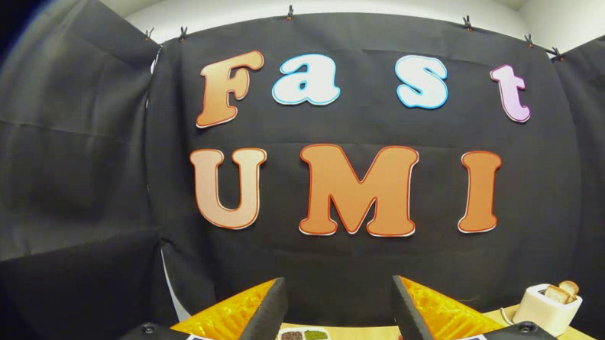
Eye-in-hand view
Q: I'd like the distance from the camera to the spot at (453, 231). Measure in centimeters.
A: The spot at (453, 231) is at a depth of 63.0 centimeters.
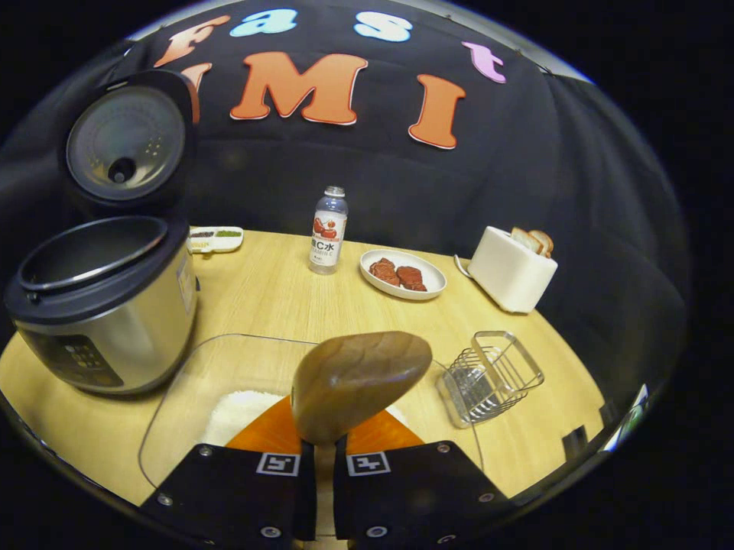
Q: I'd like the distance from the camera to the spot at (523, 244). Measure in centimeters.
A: The spot at (523, 244) is at a depth of 48.0 centimeters.
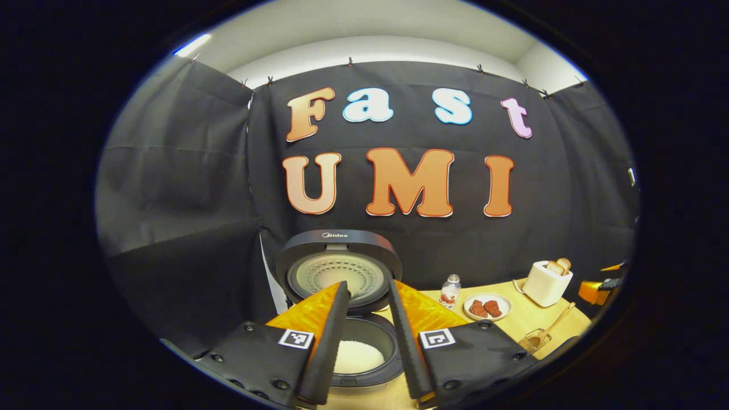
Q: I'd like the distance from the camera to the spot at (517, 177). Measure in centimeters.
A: The spot at (517, 177) is at a depth of 58.4 centimeters.
